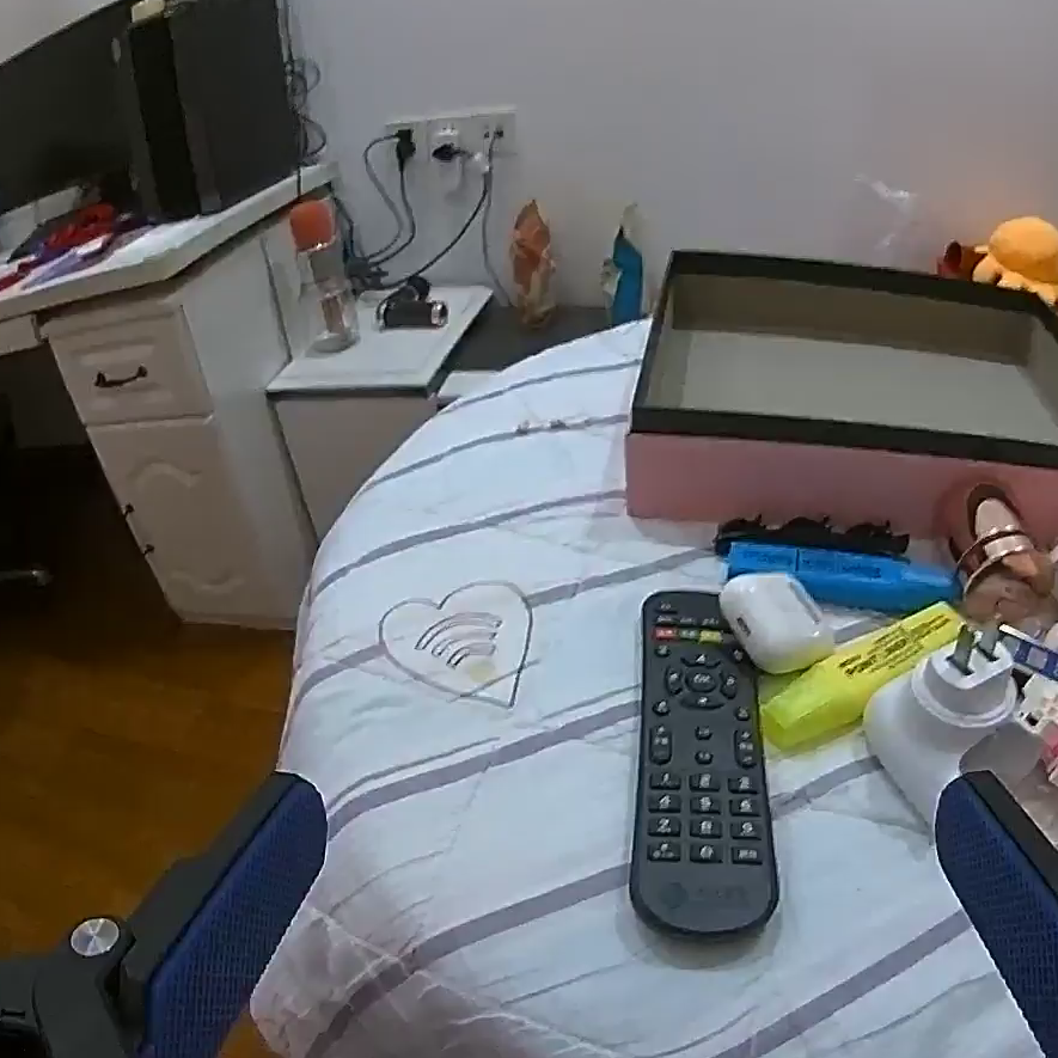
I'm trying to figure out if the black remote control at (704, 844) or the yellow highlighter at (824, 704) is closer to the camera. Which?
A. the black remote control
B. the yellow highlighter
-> A. the black remote control
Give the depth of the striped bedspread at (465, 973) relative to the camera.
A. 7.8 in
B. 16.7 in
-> A. 7.8 in
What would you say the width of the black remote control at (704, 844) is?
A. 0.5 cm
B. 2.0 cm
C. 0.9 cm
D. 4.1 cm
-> D. 4.1 cm
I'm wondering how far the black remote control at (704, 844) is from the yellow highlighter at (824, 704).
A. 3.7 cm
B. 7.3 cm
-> B. 7.3 cm
